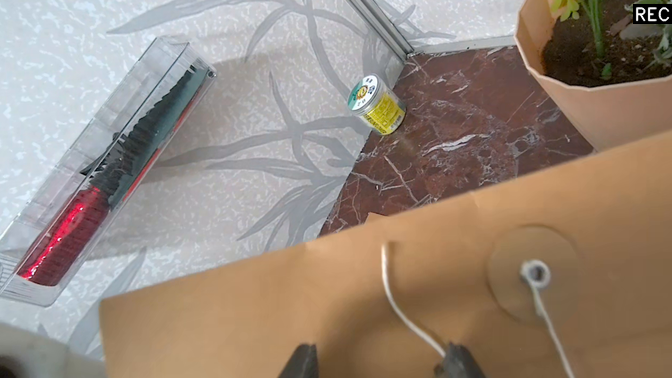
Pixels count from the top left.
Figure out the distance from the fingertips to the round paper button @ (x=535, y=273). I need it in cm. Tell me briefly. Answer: My estimate: 4.6 centimetres.
